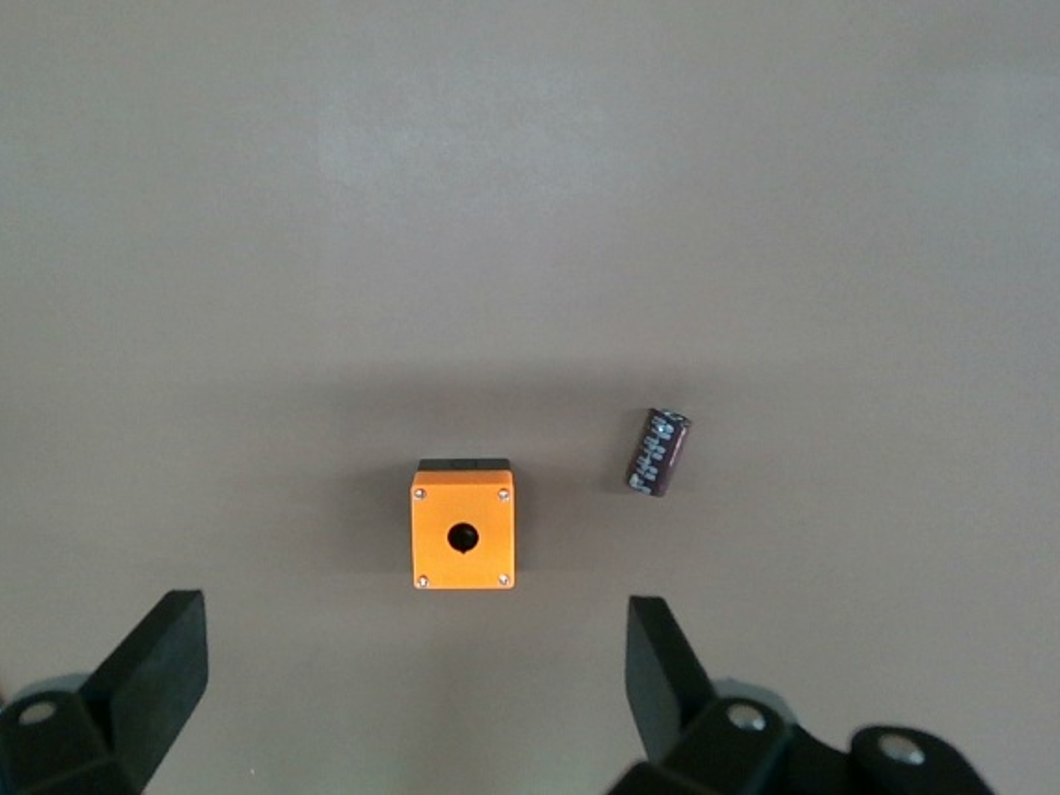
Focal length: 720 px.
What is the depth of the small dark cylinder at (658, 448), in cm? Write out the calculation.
Actual size ≈ 6.3 cm
Edge pixels: (641, 493), (672, 414)
Apparent size = √((672 − 641)² + (493 − 414)²) = 85 px
Depth = focal length × actual size / apparent size = 720 × 6.3 / 85 = 53.4 cm
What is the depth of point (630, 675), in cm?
14.5
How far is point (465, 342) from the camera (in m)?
0.54
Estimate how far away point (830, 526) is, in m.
0.56
